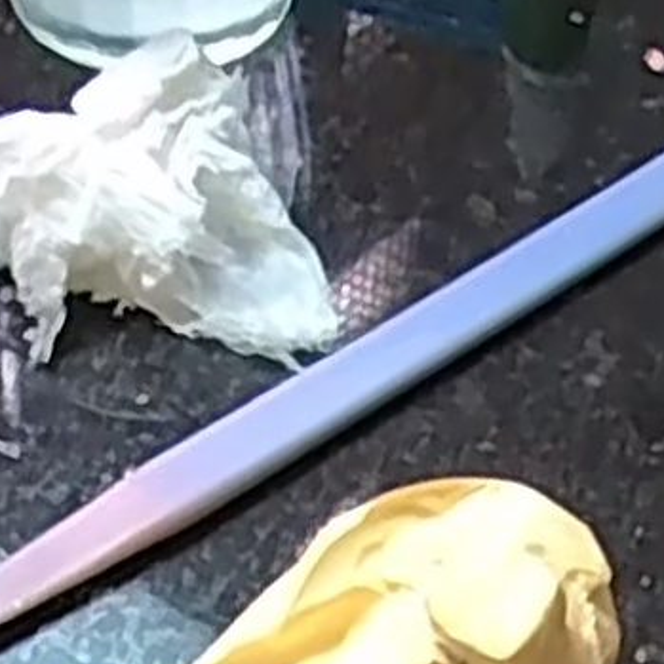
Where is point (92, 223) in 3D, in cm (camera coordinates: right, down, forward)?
(-3.0, -1.3, 17.9)

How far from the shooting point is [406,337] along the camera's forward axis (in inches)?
7.20

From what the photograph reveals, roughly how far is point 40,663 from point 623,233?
0.099 m

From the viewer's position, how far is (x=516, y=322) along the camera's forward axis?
18.9cm

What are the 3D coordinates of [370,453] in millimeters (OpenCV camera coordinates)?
(5, 15, 174)

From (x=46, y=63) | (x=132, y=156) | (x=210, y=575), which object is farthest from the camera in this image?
(x=46, y=63)

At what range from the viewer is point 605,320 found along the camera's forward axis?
0.192 metres

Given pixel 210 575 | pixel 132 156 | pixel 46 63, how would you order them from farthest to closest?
pixel 46 63 > pixel 132 156 > pixel 210 575

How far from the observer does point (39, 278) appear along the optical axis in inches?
7.02

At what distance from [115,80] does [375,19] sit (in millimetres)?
163

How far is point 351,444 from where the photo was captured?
0.573 feet

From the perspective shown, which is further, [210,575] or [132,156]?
[132,156]

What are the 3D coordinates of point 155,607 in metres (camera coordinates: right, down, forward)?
(-0.020, 0.030, 0.157)

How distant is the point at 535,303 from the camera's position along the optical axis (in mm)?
190

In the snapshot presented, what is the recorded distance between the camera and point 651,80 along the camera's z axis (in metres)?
0.228

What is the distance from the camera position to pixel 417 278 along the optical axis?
7.67 inches

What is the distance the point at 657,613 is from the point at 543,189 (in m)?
0.072

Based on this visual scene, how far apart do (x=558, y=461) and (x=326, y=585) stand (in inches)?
1.88

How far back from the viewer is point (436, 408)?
180 millimetres

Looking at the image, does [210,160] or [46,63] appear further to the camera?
[46,63]

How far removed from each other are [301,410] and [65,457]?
0.095 feet

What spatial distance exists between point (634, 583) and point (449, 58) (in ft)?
0.672
